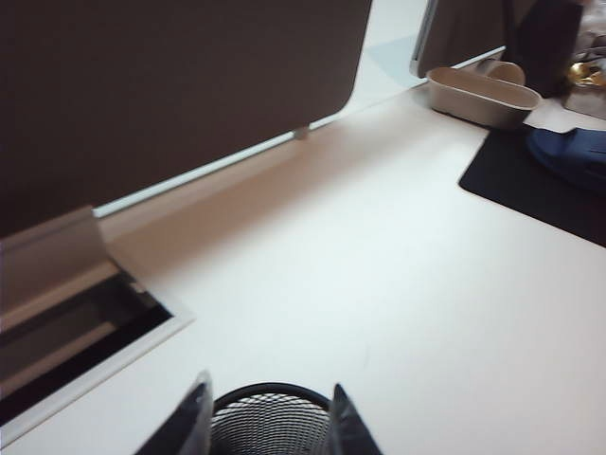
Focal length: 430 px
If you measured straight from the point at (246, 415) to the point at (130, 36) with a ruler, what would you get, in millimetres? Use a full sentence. The straight-line distance between the point at (246, 415) and the point at (130, 36) is 293 mm.
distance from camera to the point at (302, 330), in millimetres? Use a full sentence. Looking through the camera, the point at (302, 330) is about 357 mm away.
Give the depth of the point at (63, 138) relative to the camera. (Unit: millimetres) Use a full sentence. Seen from the camera, the point at (63, 138) lies at a depth of 339 mm.
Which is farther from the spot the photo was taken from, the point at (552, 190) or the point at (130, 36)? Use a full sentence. Of the two, the point at (552, 190) and the point at (130, 36), the farther is the point at (552, 190).
